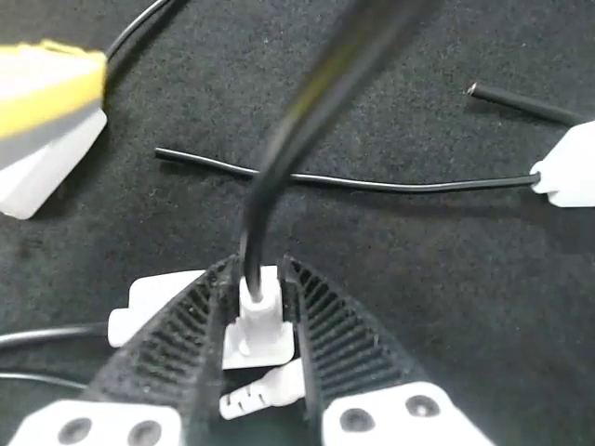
which farther the spot at pixel [118, 52] vs the spot at pixel [90, 358] ... spot at pixel [118, 52]
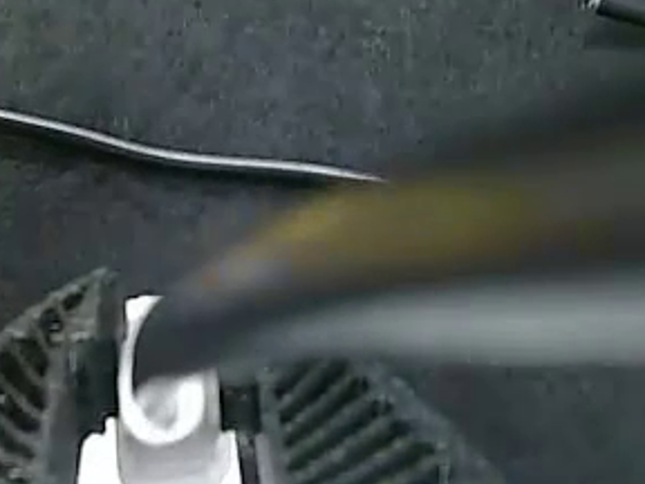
which farther the spot at pixel [101, 386] vs the spot at pixel [610, 408] ... spot at pixel [610, 408]
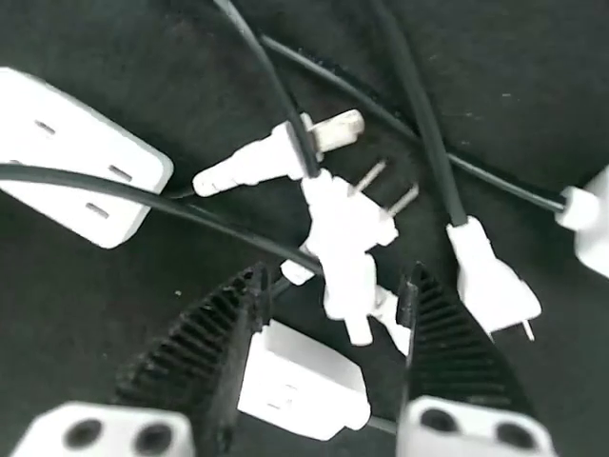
which farther the spot at pixel [515, 352] vs the spot at pixel [149, 101] ... spot at pixel [515, 352]
